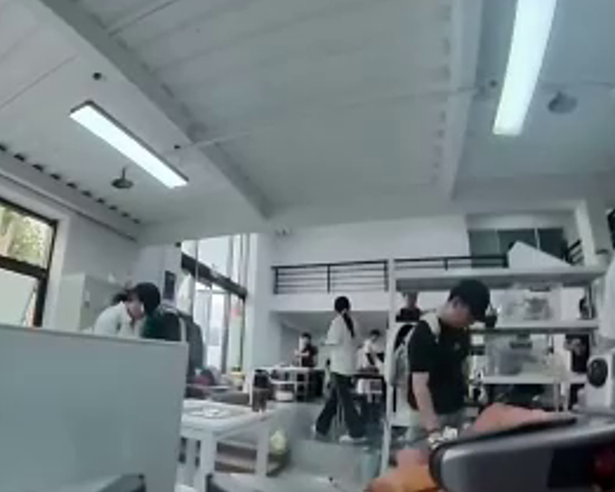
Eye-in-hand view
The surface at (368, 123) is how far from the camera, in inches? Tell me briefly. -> The range from the camera to the surface at (368, 123) is 120.6 inches.
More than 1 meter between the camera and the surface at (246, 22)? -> Yes
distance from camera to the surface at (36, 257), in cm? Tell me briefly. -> From where the picture was taken, the surface at (36, 257) is about 328.8 centimeters away.
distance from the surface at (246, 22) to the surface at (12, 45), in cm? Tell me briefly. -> Straight-line distance, the surface at (246, 22) to the surface at (12, 45): 151.1 centimeters.
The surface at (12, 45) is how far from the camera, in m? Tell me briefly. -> Measured from the camera, the surface at (12, 45) is 1.673 meters away.
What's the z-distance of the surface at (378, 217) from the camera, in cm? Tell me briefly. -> The distance from the camera to the surface at (378, 217) is 417.2 centimeters.
